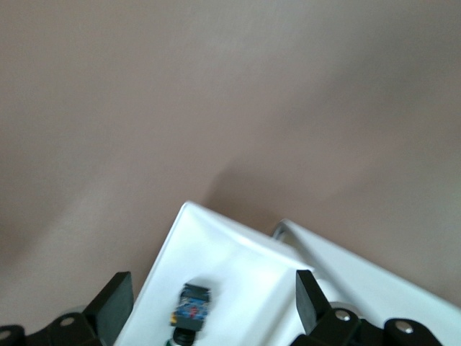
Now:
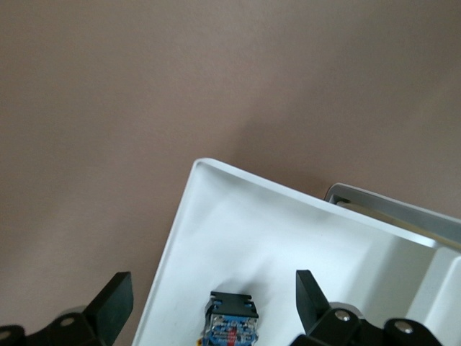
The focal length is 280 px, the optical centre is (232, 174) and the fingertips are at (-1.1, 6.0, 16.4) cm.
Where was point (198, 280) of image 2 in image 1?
[178, 275]
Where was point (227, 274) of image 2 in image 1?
[196, 273]
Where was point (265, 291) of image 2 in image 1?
[219, 287]
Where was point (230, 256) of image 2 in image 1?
[199, 263]
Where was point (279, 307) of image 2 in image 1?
[228, 297]
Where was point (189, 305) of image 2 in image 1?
[170, 290]
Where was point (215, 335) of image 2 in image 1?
[184, 309]
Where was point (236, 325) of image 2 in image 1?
[197, 304]
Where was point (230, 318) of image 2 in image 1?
[194, 300]
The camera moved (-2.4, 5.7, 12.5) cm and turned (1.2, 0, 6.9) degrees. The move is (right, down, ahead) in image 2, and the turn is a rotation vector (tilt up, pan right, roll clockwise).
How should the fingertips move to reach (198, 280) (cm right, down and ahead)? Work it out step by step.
Same point in image 1: (178, 275)
Lens distortion: small
Without the rotation = (178, 275) rotated by (-1.2, 0, -6.9) degrees = (191, 287)
Shift in x = 191 - 198 = -7 px, too small to triangulate
Depth by eye: about 20.6 cm
Right of the camera = (x - centre x) * depth / focal length = (198 - 232) * 20.6 / 280 = -2.5 cm
Down from the camera = (y - centre y) * depth / focal length = (280 - 174) * 20.6 / 280 = 7.8 cm
Offset = (right, down, depth) - fingertips = (-2.5, 7.8, 20.6) - (-1.1, 6.0, 16.4) = (-1.4, 1.8, 4.2) cm
Is that point where the fingertips would close? no
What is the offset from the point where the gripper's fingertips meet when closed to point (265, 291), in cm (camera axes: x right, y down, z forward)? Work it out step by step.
Same point in image 1: (219, 287)
Lens distortion: small
Without the rotation = (219, 287) rotated by (-1.2, 0, -6.9) degrees = (233, 295)
Shift in x = 233 - 265 = -32 px
Pixels from centre = 233 - 232 = 1 px
Depth = (focal length * move right - pixels from centre * move ahead) / shift = (280 * (-2.4) - 1 * 12.5) / (-32) = (-672 - 12.5) / (-32) = -684.5 / (-32) = 21.4 cm
Right of the camera = (x - centre x) * depth / focal length = (265 - 232) * 21.4 / 280 = 2.5 cm
Down from the camera = (y - centre y) * depth / focal length = (291 - 174) * 21.4 / 280 = 8.9 cm
Offset = (right, down, depth) - fingertips = (2.5, 8.9, 21.4) - (-1.1, 6.0, 16.4) = (3.6, 2.9, 5.0) cm
Is that point where the fingertips would close? no
